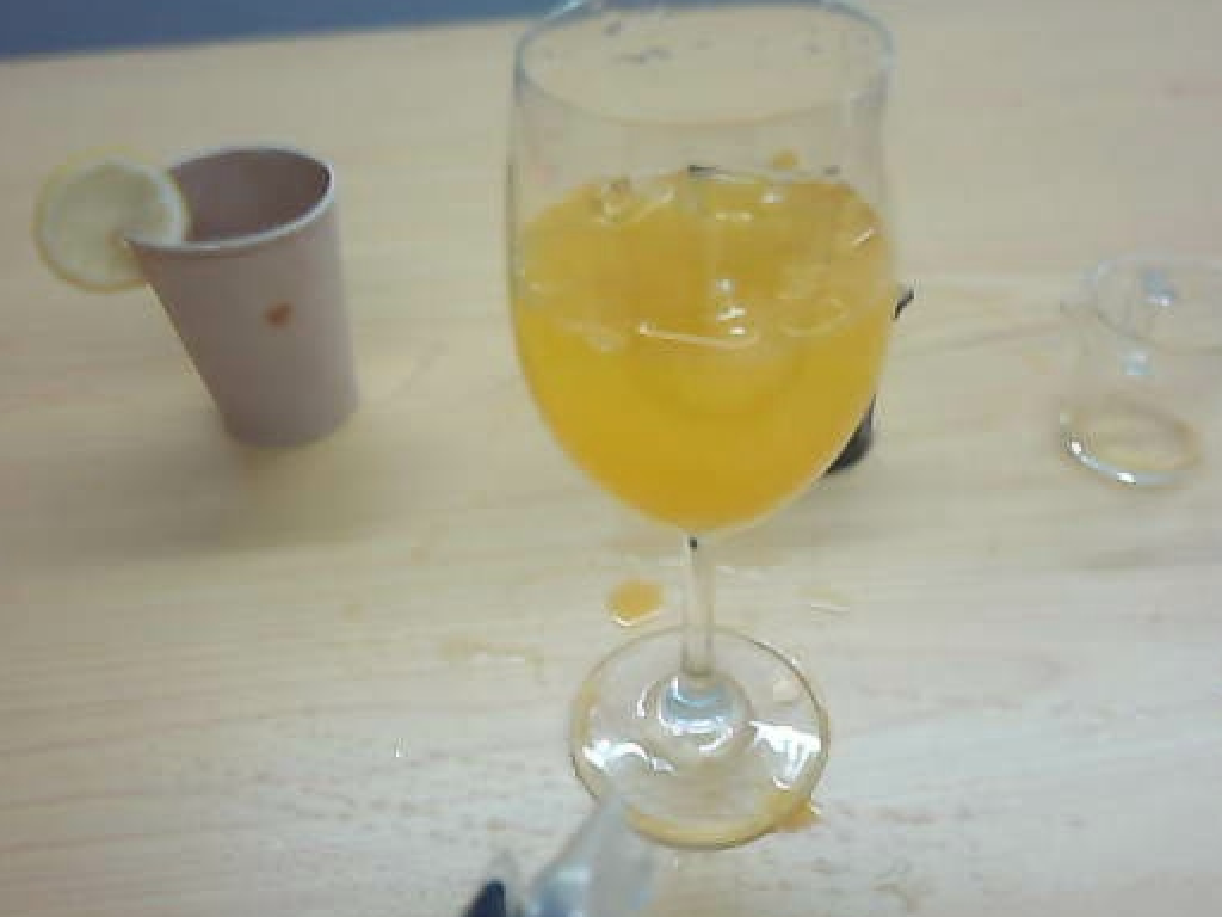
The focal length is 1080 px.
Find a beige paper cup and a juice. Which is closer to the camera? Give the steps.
Beige paper cup: pixel (254, 299), depth: about 37.3 cm
Juice: pixel (705, 311), depth: about 18.9 cm
Compare the depths: 18.9 < 37.3
Closer to the camera: juice
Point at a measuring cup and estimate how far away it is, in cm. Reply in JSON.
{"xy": [1165, 333], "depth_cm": 45.2}
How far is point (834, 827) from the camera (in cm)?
29.6
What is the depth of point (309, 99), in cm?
66.2
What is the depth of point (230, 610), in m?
0.363
